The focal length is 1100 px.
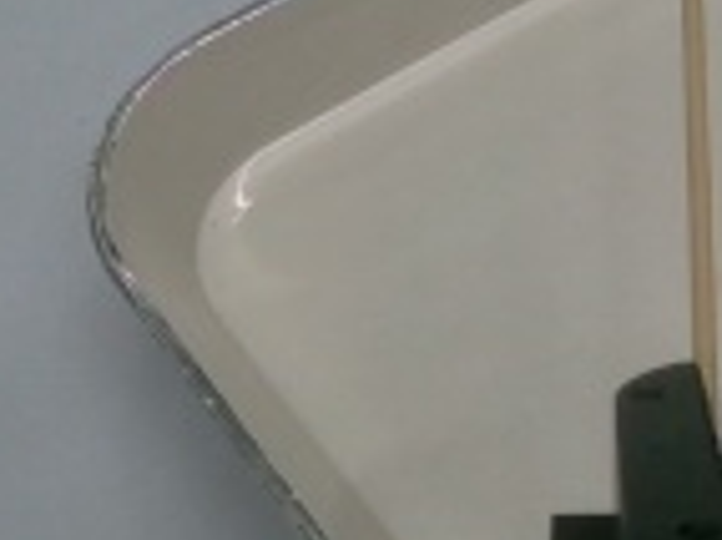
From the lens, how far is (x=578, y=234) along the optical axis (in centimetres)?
15.4

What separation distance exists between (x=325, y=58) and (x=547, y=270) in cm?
4.7

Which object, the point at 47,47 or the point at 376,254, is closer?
the point at 376,254

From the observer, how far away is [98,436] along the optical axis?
0.150m

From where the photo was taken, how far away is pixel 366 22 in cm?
17.1

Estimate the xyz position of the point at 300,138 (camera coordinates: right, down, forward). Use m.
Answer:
(-0.008, -0.019, 0.171)

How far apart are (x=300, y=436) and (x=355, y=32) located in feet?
0.208

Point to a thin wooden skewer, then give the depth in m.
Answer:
(694, 93), 0.162 m

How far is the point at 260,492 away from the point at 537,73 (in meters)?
0.078

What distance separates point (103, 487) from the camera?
14.6 centimetres

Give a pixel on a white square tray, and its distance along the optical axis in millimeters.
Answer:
[164,133], 159 millimeters

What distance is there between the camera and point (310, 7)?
0.545 feet

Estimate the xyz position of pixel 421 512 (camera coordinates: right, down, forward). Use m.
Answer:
(0.007, 0.030, 0.134)

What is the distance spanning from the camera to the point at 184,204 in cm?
16.2

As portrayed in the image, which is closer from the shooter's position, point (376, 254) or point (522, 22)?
point (376, 254)

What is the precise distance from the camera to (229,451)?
0.479ft

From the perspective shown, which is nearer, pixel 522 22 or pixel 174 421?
pixel 174 421

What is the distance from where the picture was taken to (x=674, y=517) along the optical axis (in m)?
0.076

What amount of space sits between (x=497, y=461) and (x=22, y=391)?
64 millimetres
